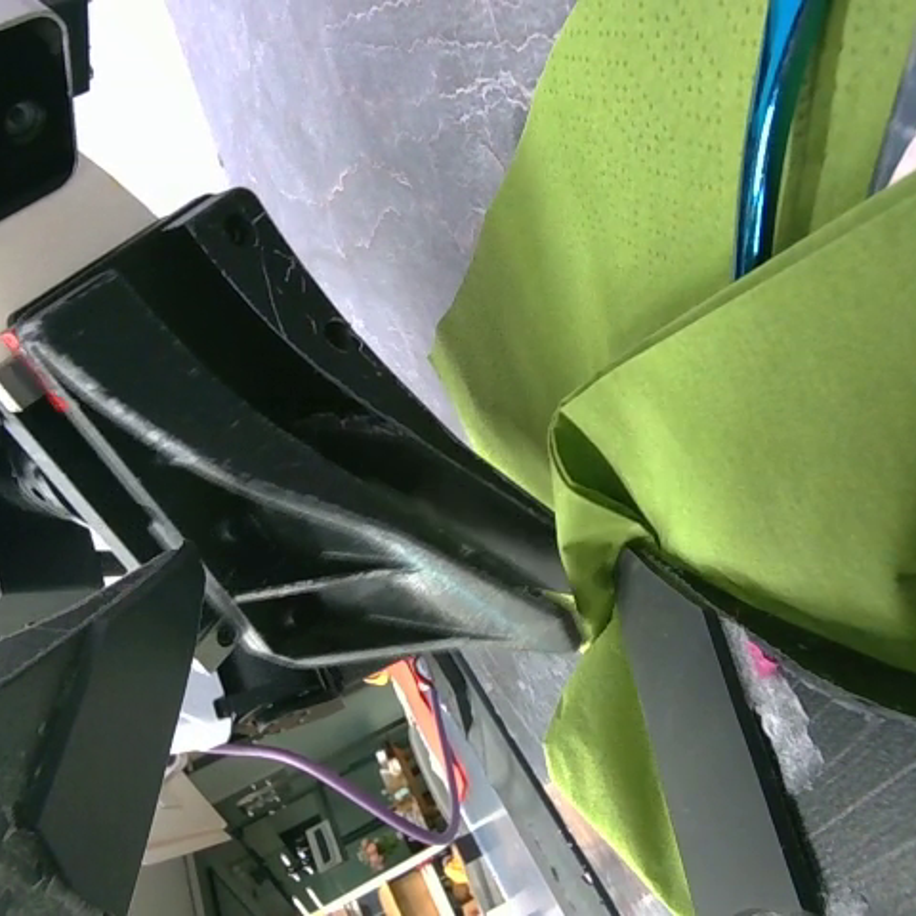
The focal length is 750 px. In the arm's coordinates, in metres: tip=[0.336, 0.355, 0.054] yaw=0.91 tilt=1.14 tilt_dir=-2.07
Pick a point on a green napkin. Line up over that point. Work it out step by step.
Green napkin: at (808, 428)
Going straight down, the gripper lands at: (424, 557)
Gap right in the image ≈ 0.033 m
Gap up in the image ≈ 0.067 m
Image right, in the arm's axes = (cos(yaw), sin(yaw)) = (cos(0.91), sin(0.91)) = (0.614, 0.790)
Image up, in the arm's axes = (-sin(yaw), cos(yaw)) = (-0.790, 0.614)
Move = gap right × image right + gap up × image up = 0.033 × (0.614, 0.790) + 0.067 × (-0.790, 0.614) = (-0.033, 0.067) m
New position = tip + move = (0.336, 0.355) + (-0.033, 0.067) = (0.303, 0.422) m
Distance to move = √((-0.033)² + 0.067²) = 0.075 m
Lined up before moving (within 0.02 m)? 0.075 ≥ 0.02, so no
